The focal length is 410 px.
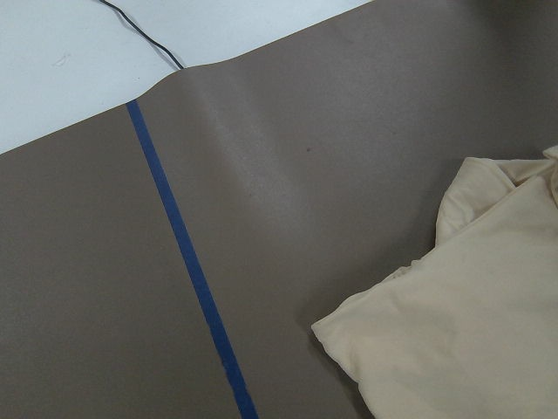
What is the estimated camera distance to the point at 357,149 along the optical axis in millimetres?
330

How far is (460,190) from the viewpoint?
310 mm

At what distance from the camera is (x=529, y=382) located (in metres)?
0.259

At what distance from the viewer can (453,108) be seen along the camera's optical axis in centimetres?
33.7

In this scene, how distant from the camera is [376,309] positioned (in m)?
0.283

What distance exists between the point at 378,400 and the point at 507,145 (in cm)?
21.8

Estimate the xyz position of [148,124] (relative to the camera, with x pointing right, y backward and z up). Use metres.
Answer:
(-0.114, -0.354, 0.076)

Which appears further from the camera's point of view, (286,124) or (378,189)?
(286,124)

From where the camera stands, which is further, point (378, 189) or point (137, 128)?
point (137, 128)

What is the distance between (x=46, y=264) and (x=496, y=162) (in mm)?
359

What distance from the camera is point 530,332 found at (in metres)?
0.269

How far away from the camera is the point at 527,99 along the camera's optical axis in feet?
1.096

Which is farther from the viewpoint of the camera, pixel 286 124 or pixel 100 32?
pixel 100 32

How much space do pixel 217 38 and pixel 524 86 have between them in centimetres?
35.5

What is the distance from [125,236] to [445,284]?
241 millimetres

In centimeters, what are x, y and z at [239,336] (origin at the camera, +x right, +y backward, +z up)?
(-2.8, -28.5, -8.7)

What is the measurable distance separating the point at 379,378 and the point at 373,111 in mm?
208

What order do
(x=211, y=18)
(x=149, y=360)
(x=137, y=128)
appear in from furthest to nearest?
(x=211, y=18) → (x=137, y=128) → (x=149, y=360)

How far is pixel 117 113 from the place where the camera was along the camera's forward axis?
1.181ft

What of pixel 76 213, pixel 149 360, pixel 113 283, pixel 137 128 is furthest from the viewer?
pixel 137 128

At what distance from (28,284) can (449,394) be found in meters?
0.312

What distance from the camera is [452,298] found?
282 millimetres

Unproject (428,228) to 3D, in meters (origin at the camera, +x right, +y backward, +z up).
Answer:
(0.111, -0.302, -0.012)
